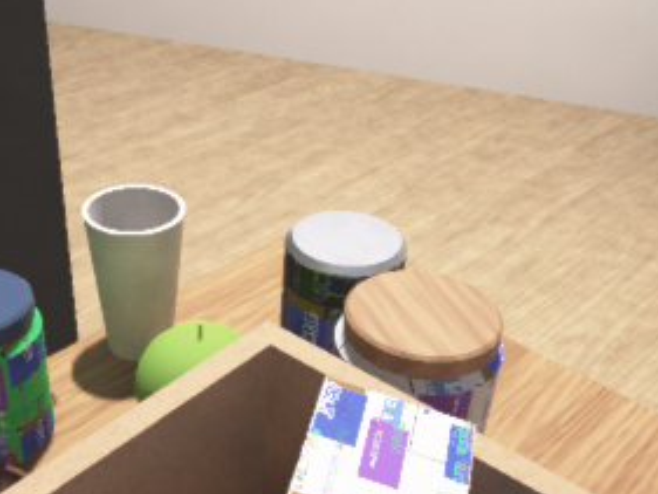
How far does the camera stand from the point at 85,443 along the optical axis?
0.36 m

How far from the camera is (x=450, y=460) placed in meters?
0.34

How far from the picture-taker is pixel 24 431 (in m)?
0.49

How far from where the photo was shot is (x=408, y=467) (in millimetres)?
329

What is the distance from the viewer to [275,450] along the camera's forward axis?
464 millimetres

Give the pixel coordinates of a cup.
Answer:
(134, 263)

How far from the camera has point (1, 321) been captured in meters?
0.46
